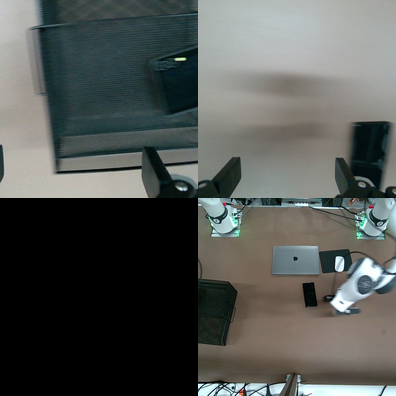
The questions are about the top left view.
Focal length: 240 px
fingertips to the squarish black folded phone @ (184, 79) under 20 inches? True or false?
true

